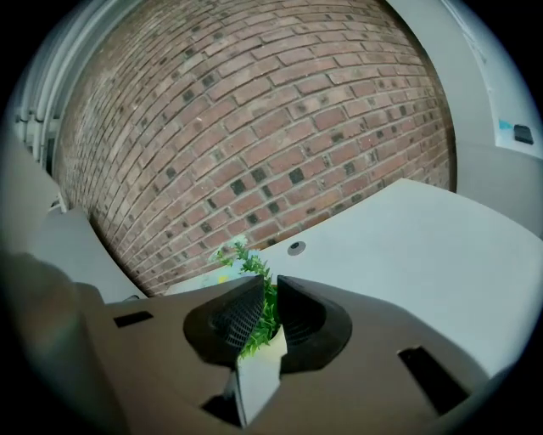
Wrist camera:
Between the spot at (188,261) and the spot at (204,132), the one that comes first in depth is the spot at (204,132).
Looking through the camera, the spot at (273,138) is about 13.5 inches away.
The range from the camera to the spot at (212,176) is 15.0 inches.
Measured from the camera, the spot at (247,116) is 12.5 inches away.
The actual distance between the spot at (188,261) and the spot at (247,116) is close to 24.4 inches.
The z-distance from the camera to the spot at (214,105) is 11.6 inches.
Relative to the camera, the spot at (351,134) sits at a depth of 13.2 inches.
